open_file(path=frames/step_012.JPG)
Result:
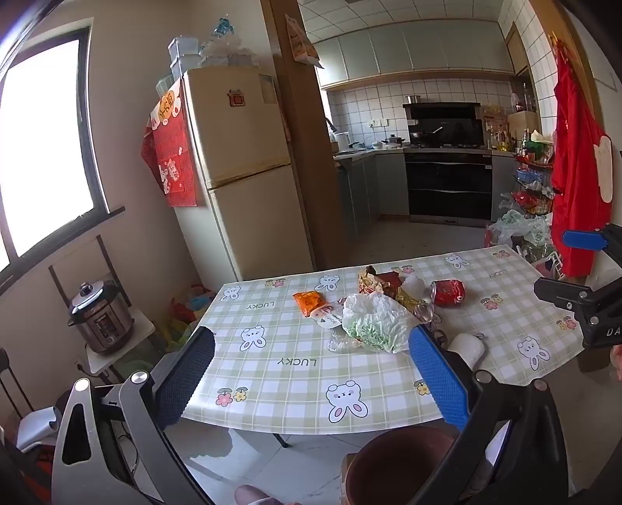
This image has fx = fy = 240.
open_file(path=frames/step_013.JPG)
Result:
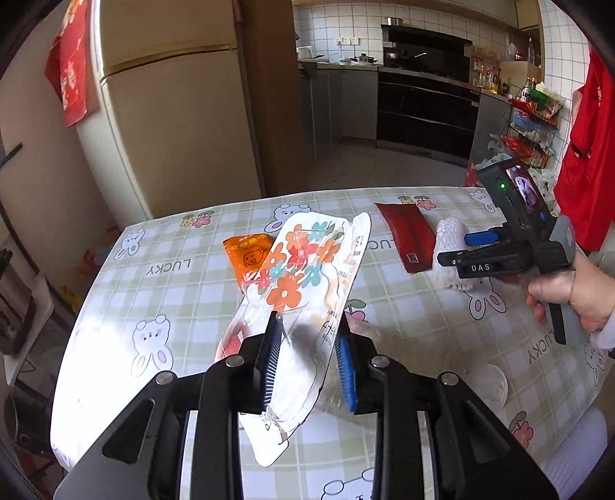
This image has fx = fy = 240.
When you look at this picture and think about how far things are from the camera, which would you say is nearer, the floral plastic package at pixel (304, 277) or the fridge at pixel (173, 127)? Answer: floral plastic package
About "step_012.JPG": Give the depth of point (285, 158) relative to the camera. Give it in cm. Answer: 107.5
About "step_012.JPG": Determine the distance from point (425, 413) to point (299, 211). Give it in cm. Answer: 106.9
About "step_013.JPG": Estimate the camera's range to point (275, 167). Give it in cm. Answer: 92.3
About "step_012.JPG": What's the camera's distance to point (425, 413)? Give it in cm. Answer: 33.7
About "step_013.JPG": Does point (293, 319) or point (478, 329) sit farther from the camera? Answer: point (478, 329)
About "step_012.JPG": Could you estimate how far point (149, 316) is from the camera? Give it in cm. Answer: 115.8
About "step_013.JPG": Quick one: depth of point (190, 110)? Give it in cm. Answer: 50.5
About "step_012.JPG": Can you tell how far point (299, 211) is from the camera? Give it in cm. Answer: 122.5
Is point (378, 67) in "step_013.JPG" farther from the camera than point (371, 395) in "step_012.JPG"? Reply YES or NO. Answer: YES
